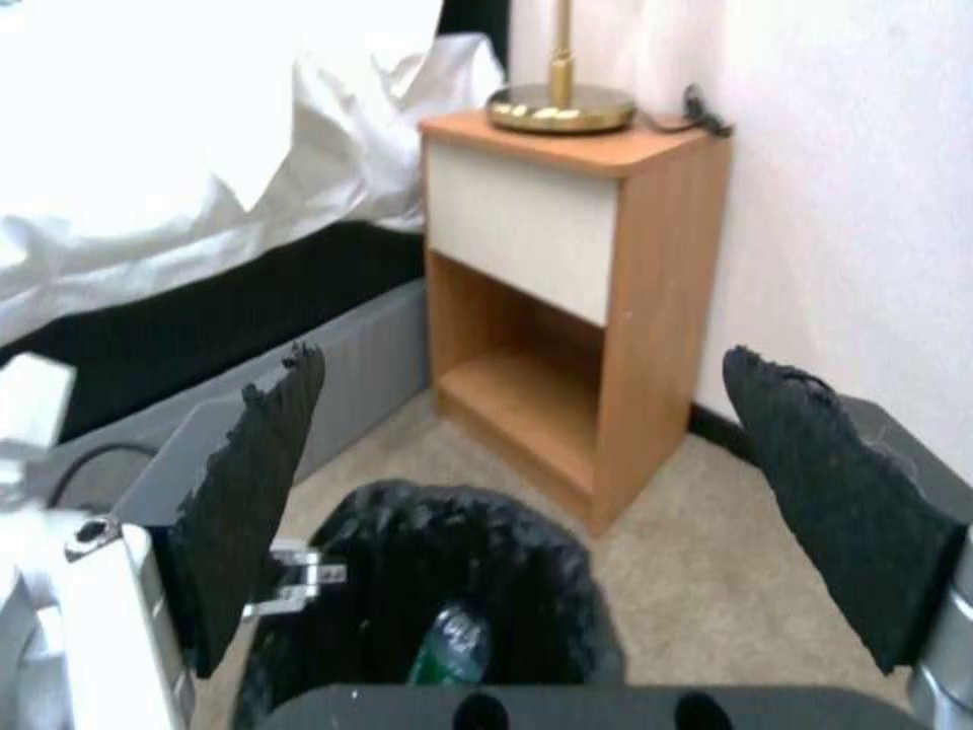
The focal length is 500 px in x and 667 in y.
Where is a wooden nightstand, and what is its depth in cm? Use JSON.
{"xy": [577, 305], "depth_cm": 68.5}
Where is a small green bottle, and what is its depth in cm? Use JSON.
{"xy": [452, 643], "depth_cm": 44.5}
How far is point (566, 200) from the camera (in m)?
0.648
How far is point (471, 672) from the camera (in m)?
0.444
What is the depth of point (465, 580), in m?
0.460
